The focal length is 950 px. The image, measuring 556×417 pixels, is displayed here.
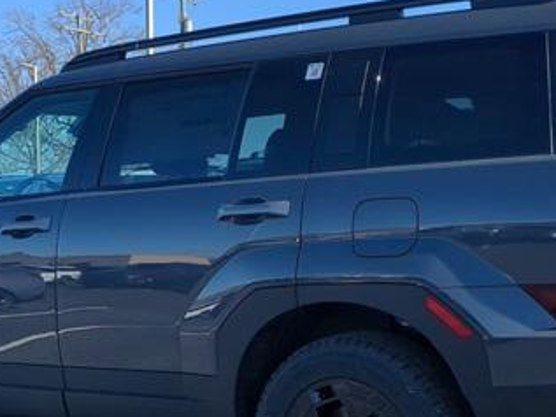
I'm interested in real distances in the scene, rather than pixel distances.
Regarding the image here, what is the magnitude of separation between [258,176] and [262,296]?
0.50 metres

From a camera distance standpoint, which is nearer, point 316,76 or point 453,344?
point 453,344

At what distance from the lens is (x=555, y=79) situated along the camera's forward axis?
11.0ft

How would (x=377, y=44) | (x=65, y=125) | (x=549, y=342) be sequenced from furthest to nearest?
(x=65, y=125) → (x=377, y=44) → (x=549, y=342)

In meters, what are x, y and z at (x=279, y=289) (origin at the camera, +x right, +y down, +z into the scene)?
(0.01, 0.31, 3.63)

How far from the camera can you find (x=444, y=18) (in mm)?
3717

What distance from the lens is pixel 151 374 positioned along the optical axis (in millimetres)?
4030

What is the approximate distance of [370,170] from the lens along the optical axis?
11.7 ft

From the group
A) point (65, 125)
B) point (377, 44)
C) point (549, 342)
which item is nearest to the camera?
point (549, 342)

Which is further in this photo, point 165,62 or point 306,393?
point 165,62

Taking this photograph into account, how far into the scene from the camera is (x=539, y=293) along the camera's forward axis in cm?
316

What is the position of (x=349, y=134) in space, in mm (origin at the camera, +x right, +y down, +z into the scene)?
(278, -287, 3702)

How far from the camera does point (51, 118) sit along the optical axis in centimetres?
474

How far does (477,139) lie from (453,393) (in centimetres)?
92

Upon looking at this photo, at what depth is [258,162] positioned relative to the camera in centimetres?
389

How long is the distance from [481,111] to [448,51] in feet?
0.96

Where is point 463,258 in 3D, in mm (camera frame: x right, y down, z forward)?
(641, 173, 3285)

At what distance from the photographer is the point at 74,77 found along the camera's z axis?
468 centimetres

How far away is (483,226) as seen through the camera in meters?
3.26

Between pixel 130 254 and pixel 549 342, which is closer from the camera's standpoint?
pixel 549 342

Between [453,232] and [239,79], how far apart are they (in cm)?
128

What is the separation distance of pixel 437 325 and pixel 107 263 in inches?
60.6

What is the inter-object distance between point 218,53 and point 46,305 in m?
1.38
